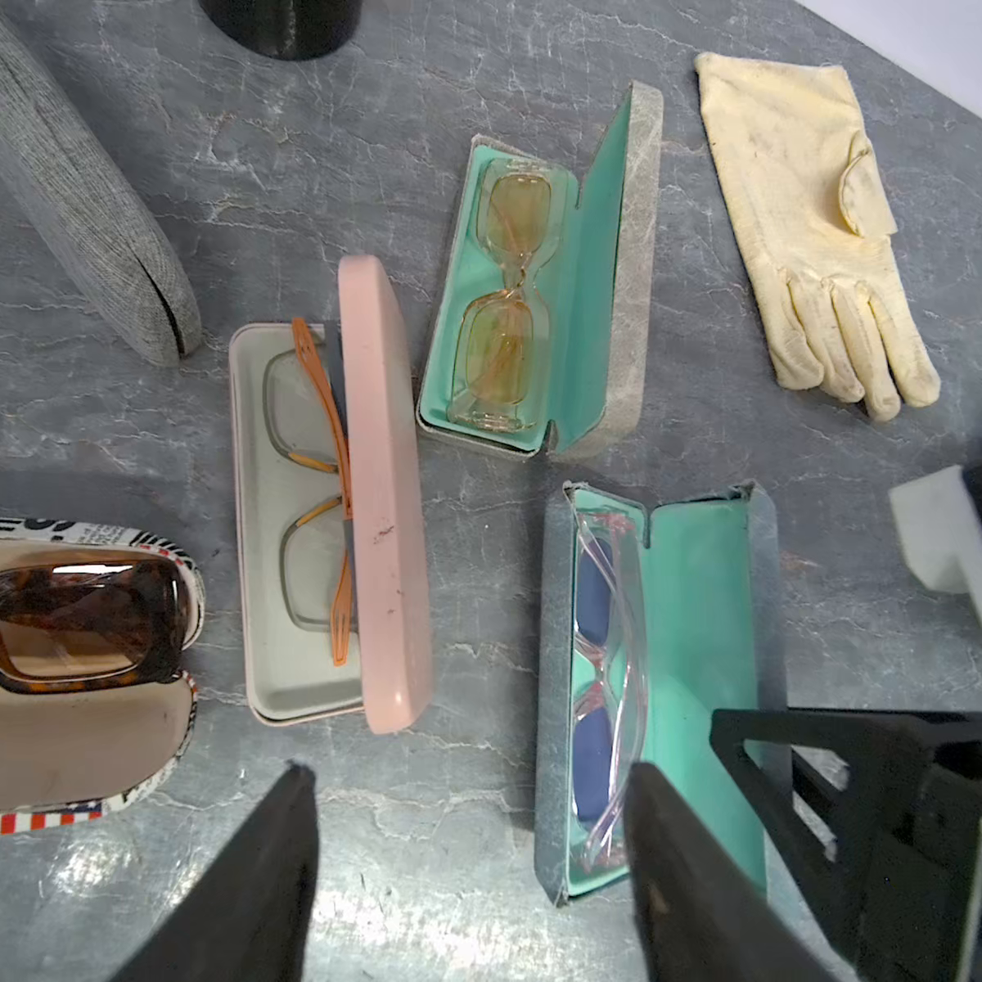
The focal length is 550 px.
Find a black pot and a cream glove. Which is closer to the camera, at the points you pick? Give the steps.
Black pot: at (317, 32), depth: about 29.0 cm
Cream glove: at (781, 114), depth: about 38.6 cm
Comparison: 29.0 < 38.6
Closer: black pot
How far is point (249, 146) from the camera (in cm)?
28.4
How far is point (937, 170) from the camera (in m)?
0.433
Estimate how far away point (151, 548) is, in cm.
19.5
